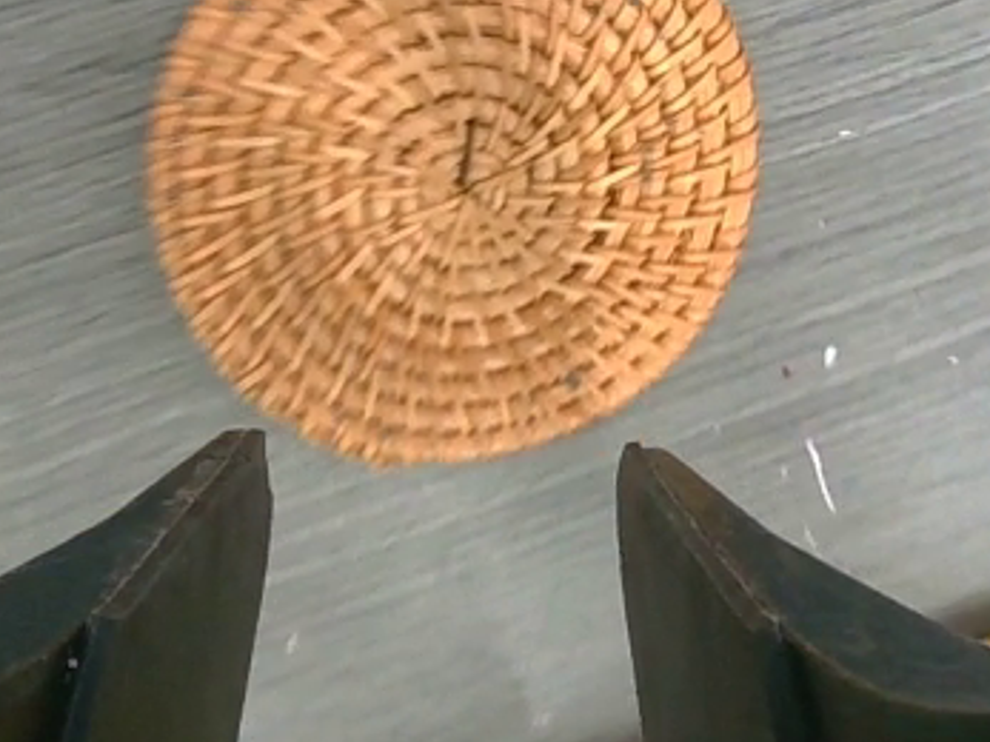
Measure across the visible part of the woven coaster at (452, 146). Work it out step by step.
Actual size ≈ 9.8 cm
Edges: (149, 162), (757, 162)
Size in the image = 757 − 149 = 608 px
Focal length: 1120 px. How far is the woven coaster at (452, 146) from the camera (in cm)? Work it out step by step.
Depth = focal length × actual size ÷ size in the image = 1120 × 9.8 ÷ 608 = 18.1 cm
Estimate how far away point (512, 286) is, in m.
0.188
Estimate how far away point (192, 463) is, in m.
0.129
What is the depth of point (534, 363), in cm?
19.1
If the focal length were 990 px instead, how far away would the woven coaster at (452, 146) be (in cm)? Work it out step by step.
Depth = focal length × actual size ÷ size in the image = 990 × 9.8 ÷ 608 = 16.0 cm
